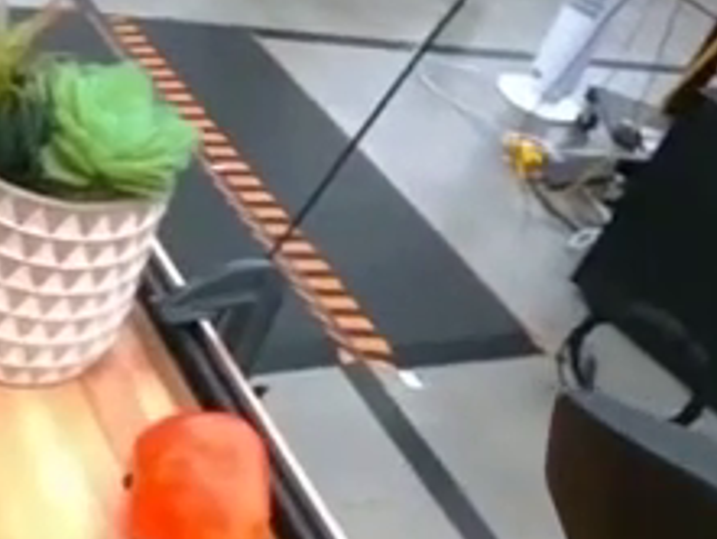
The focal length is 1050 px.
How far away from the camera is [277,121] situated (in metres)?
2.76

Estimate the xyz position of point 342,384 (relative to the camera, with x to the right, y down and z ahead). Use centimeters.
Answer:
(-3.8, 21.4, 201.7)

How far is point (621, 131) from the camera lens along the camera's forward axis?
121.30 inches

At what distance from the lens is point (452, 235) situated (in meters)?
2.66

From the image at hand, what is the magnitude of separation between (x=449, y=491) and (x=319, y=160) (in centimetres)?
104.2

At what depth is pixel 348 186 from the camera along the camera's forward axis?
2.65 m

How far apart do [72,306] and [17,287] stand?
0.107 ft

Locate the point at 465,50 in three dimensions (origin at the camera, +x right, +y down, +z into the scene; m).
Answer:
(0.342, -0.743, 3.735)

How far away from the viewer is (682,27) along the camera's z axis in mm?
4047

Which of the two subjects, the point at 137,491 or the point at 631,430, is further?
the point at 137,491

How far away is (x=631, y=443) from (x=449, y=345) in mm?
2179

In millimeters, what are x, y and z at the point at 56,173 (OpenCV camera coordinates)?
(-146, -47, 498)

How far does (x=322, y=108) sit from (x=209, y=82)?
0.33m

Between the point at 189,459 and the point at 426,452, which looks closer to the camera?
the point at 189,459

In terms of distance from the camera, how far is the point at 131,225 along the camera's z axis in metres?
0.53

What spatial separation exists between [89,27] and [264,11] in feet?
2.41

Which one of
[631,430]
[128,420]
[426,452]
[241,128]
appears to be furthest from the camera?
[241,128]

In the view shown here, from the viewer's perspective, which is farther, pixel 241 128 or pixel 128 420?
pixel 241 128

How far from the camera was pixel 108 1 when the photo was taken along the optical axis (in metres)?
2.96

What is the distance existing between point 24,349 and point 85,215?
0.298 feet

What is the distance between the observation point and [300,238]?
2368 millimetres

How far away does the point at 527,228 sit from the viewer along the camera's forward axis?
2844mm

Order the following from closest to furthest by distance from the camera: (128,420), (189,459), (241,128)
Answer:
(189,459), (128,420), (241,128)
